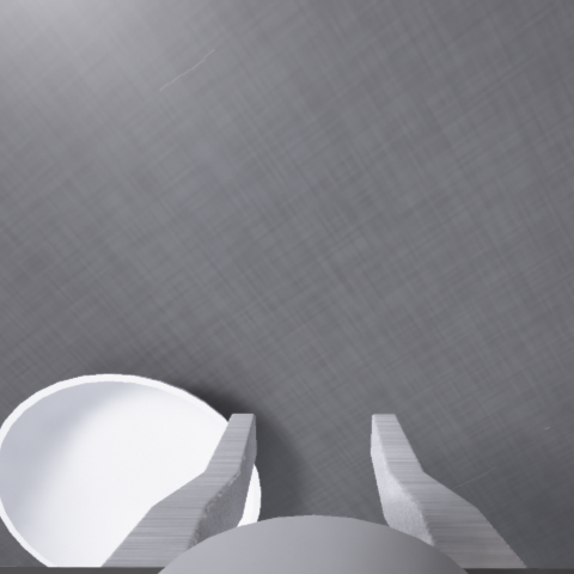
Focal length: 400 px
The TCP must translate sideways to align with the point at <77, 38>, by four inches left.
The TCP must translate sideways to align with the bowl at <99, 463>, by four inches left.
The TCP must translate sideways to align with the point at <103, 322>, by four inches left.
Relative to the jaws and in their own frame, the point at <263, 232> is one inch left, two inches up and three inches forward.
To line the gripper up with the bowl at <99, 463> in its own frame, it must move three inches down.
